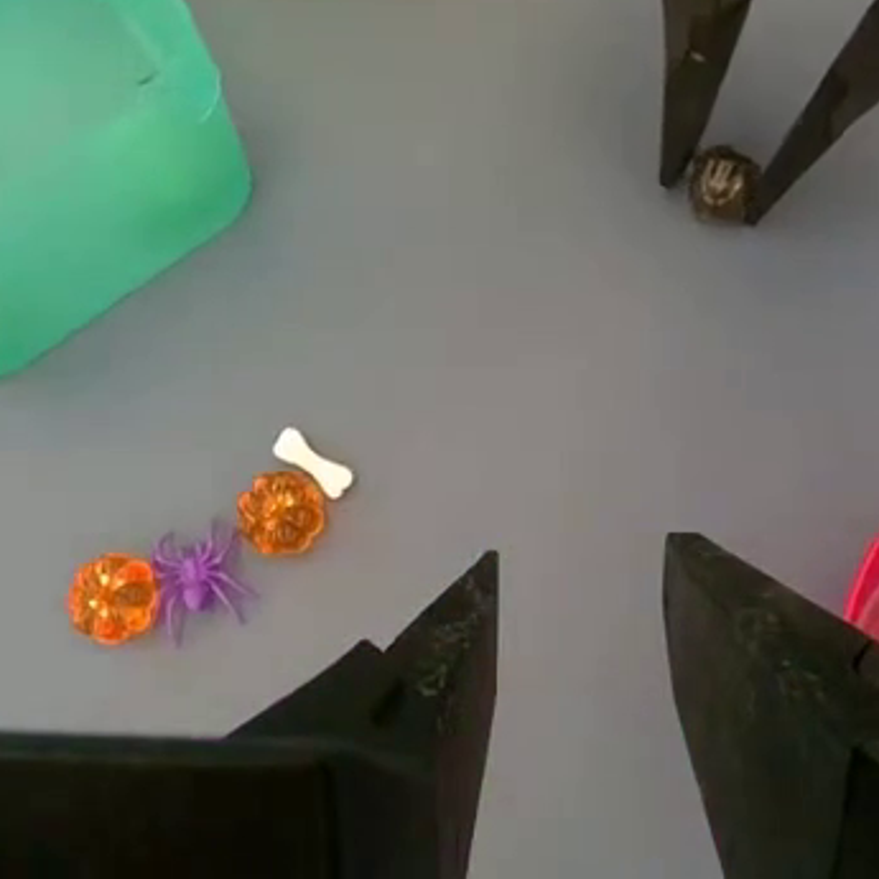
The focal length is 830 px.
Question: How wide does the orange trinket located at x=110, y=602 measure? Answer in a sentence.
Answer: The width across the orange trinket located at x=110, y=602 works out to 2.4 cm.

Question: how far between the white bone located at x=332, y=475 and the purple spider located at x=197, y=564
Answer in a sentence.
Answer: The straight-line distance between the white bone located at x=332, y=475 and the purple spider located at x=197, y=564 is 4.3 cm.

